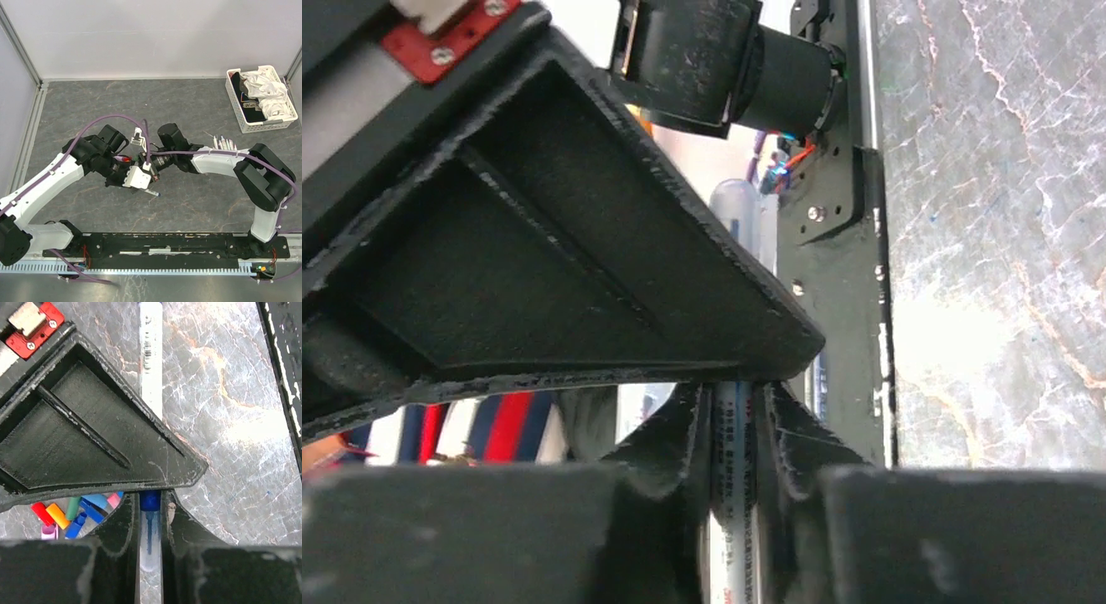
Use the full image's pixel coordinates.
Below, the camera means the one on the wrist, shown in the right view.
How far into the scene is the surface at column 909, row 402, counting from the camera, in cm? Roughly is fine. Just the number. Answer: 27
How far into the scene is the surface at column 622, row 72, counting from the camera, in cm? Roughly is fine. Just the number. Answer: 30
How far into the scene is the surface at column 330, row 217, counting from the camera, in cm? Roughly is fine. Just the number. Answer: 8
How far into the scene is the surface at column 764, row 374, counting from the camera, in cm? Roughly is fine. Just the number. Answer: 12
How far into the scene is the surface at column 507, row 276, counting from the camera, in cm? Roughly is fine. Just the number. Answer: 10
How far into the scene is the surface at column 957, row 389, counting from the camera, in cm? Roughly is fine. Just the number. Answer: 25
